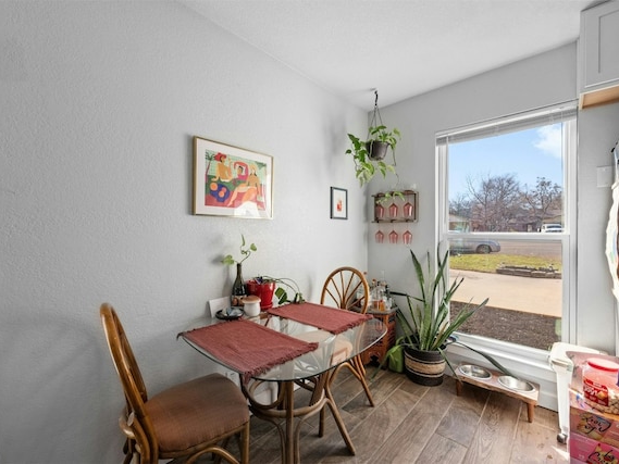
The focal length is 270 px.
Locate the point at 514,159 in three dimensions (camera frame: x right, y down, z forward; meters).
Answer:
(1.66, -0.59, 2.23)

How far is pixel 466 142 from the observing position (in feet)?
8.00

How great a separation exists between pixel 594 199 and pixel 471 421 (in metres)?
1.66

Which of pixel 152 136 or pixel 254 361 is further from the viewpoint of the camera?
pixel 152 136

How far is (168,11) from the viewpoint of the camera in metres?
1.53

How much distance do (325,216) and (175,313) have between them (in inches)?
56.7

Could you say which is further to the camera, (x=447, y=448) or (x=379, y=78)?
(x=379, y=78)

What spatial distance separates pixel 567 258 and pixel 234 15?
9.10 ft

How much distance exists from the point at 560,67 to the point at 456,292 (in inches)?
72.9

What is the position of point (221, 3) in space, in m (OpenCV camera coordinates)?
(-0.51, -1.32, 1.58)

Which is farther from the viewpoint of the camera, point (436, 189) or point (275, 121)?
point (436, 189)

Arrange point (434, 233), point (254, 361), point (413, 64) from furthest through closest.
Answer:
point (434, 233)
point (413, 64)
point (254, 361)

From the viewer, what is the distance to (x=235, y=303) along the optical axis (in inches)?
68.0

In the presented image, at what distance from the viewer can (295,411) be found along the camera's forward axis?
4.52 ft

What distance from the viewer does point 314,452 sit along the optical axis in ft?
5.10

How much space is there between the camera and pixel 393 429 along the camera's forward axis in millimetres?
1734

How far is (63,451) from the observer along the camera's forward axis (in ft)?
4.01

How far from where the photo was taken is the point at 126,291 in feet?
4.57

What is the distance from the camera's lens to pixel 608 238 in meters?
1.62

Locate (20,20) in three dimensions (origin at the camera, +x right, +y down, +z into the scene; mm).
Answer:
(-1180, -864, 1114)

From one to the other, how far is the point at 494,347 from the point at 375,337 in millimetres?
1516

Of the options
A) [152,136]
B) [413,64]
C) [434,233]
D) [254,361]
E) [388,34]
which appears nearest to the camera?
[254,361]

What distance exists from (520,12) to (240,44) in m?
1.73
